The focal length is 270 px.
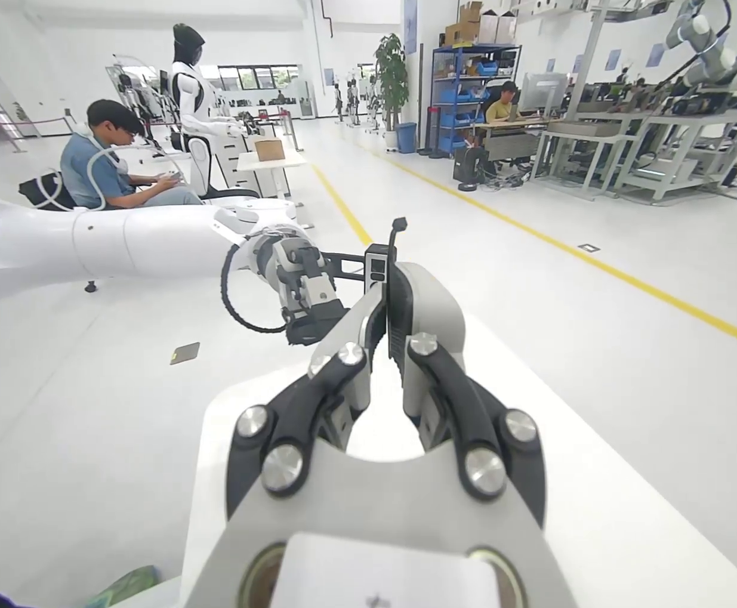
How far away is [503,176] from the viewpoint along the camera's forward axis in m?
3.467

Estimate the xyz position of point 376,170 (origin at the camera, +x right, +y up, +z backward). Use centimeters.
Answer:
(14.2, 227.3, -427.4)

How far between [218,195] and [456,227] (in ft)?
7.750

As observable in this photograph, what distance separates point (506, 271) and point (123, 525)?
231.7 centimetres

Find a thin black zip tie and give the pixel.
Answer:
[399, 224]

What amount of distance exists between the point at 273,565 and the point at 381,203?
11.042 feet

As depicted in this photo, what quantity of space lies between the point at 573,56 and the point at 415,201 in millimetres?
3394

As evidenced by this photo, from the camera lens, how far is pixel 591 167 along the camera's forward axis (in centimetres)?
269.5

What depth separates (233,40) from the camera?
494.6 centimetres

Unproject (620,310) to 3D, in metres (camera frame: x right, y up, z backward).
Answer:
(1.556, -0.034, -1.540)

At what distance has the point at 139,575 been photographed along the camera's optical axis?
89.6 cm

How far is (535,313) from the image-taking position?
1582 millimetres

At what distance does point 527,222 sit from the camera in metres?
2.513

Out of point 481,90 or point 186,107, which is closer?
point 186,107

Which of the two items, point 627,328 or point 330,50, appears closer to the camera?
point 627,328

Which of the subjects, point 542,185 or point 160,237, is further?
point 542,185

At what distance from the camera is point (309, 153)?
5241 millimetres

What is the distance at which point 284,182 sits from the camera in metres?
3.307
